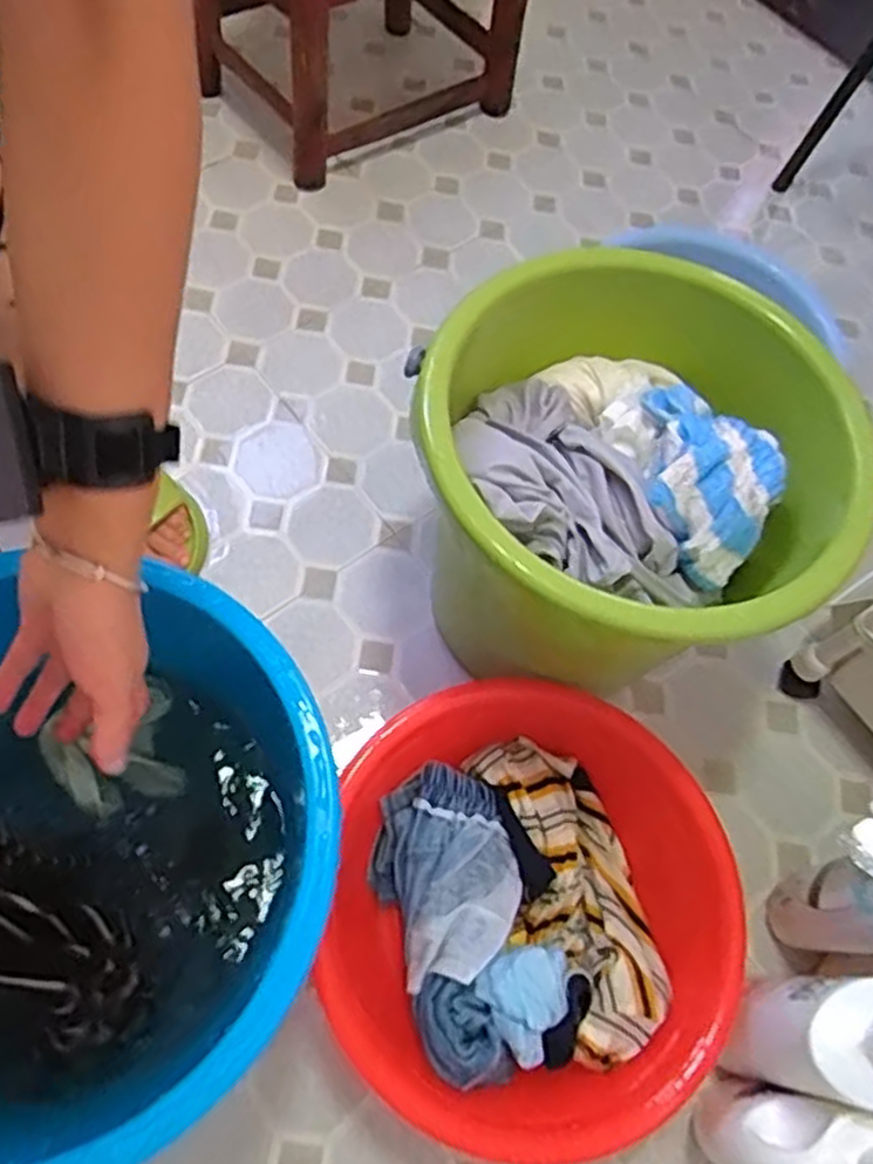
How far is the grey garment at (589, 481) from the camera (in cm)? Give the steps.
Endpoints: (485, 394), (680, 607)
Actual span ~ 22.9 cm
Span in the image = sqrt((680 - 485)**2 + (607 - 394)**2) = 289 px
Focal length ~ 830 px
Depth = focal length * actual span / span in the image = 830 * 22.9 / 289 = 65.8 cm
